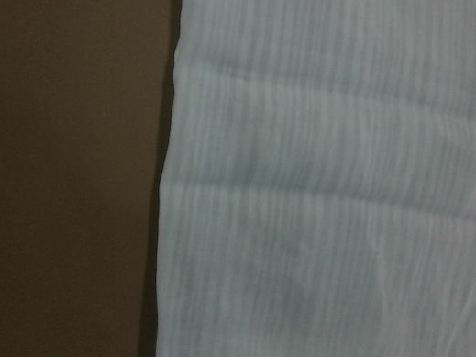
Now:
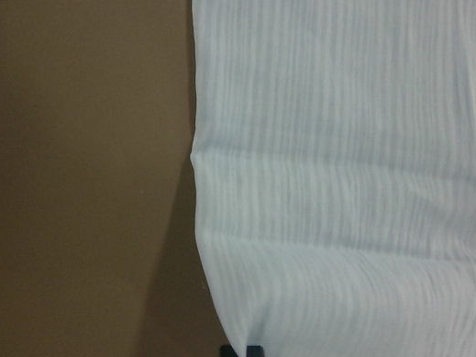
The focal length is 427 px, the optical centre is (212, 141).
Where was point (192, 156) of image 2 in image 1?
[174, 71]
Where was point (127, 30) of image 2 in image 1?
out of view
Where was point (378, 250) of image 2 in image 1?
[399, 205]
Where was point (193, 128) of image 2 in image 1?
[175, 36]
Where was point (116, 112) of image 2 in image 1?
[71, 4]
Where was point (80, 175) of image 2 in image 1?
[17, 87]
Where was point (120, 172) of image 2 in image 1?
[73, 86]
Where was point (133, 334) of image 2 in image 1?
[82, 303]
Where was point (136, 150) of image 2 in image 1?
[96, 59]
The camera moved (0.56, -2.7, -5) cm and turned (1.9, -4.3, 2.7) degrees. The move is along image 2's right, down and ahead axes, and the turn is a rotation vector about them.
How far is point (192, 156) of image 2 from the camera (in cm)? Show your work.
In image 1: (174, 71)
Lens distortion: small
Corrected for the turn = (174, 71) rotated by (-1.9, 4.3, -2.7) degrees = (203, 87)
Disparity in y = 87 - 156 = -69 px
Pixels from centre = 87 - 141 = -54 px
Depth = (focal length * move down - pixels from centre * move ahead) / disparity = (427 * (-2.7) - (-54) * (-5)) / (-69) = (-1152.9 - 270) / (-69) = -1422.9 / (-69) = 20.6 cm
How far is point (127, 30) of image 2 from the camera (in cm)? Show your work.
In image 1: out of view, so can't triangulate
Depth by eye: about 20.8 cm
